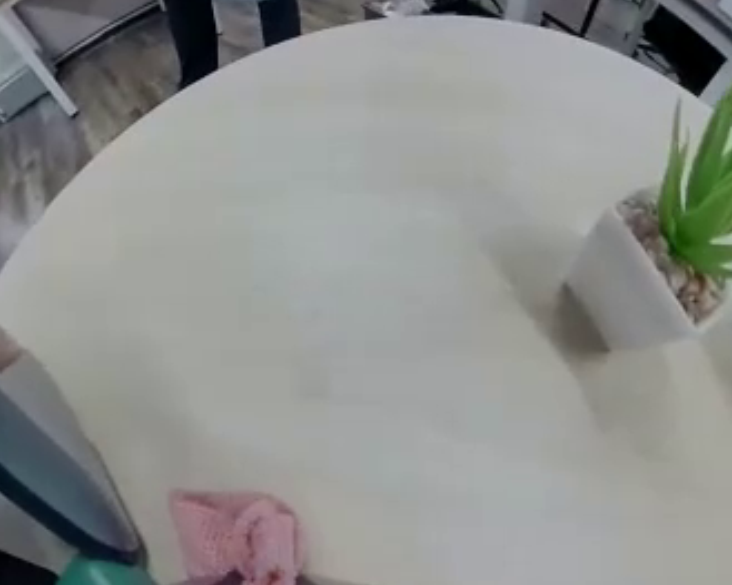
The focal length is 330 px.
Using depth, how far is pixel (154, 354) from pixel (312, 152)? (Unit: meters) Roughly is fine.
0.14 m
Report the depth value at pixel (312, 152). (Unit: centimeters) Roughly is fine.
19 cm
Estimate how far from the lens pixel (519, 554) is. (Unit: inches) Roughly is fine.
4 in
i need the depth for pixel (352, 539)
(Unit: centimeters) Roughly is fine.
10 cm
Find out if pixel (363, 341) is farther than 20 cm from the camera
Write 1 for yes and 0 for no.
0
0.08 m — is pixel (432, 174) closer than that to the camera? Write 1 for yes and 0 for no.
0
